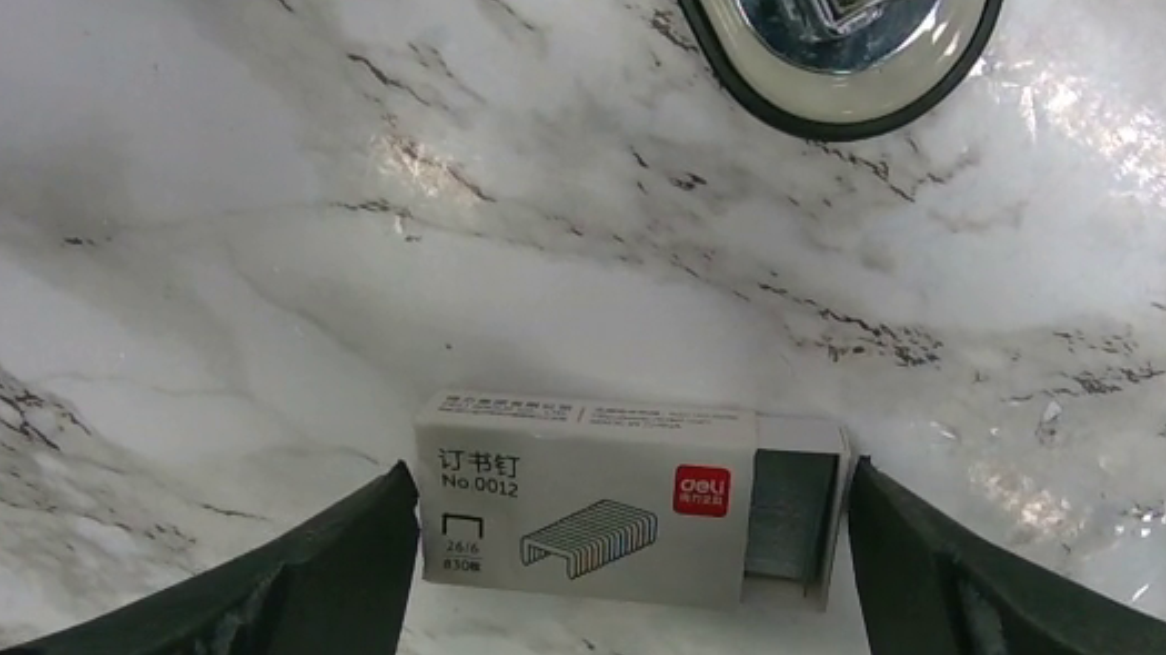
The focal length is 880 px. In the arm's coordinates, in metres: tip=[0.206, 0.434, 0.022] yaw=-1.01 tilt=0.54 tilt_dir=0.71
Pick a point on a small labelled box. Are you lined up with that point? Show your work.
Small labelled box: pixel (554, 496)
Where the gripper would land: (630, 495)
Offset right in the image ≈ -0.011 m
Offset up in the image ≈ 0.005 m
Image right, in the arm's axes = (cos(yaw), sin(yaw)) = (cos(-1.01), sin(-1.01)) = (0.532, -0.847)
Image up, in the arm's axes = (-sin(yaw), cos(yaw)) = (0.847, 0.532)
Move = offset right × image right + offset up × image up = -0.011 × (0.532, -0.847) + 0.005 × (0.847, 0.532) = (-0.002, 0.012) m
New position = tip + move = (0.206, 0.434) + (-0.002, 0.012) = (0.204, 0.446) m
Distance to move = √((-0.002)² + 0.012²) = 0.012 m
Lined up (within 0.02 m)? 0.012 < 0.02, so yes
